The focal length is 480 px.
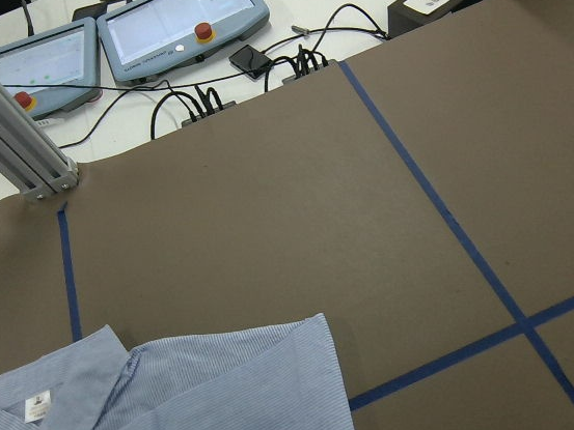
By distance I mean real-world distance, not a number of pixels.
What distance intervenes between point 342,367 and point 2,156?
43.4 centimetres

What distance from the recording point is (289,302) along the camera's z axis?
468mm

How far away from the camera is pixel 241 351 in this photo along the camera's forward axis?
0.448 m

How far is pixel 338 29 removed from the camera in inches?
33.19

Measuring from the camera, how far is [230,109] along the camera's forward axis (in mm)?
633

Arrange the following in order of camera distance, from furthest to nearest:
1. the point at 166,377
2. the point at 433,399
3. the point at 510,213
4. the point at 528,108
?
the point at 528,108 → the point at 510,213 → the point at 166,377 → the point at 433,399

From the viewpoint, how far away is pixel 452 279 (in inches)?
17.67

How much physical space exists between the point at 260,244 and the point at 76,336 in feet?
0.693

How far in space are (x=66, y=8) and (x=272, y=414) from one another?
1.012 m

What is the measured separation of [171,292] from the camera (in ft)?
1.640

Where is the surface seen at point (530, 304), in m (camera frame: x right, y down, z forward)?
(0.216, 0.079, 0.422)

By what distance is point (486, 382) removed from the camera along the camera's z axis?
0.394 m

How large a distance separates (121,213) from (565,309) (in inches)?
18.63

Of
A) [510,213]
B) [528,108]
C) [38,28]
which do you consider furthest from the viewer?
[38,28]

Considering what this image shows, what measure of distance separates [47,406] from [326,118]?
0.431m

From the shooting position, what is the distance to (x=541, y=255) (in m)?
0.444

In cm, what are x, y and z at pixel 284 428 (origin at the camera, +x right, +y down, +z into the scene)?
(-0.2, 18.0, 40.2)

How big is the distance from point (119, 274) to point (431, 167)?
359mm

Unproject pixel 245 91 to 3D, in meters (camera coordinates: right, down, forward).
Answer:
(-0.069, -0.205, 0.802)

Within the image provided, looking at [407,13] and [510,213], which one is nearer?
[510,213]

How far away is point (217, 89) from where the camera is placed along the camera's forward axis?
2.687 ft

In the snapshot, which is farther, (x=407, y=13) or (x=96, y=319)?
(x=407, y=13)
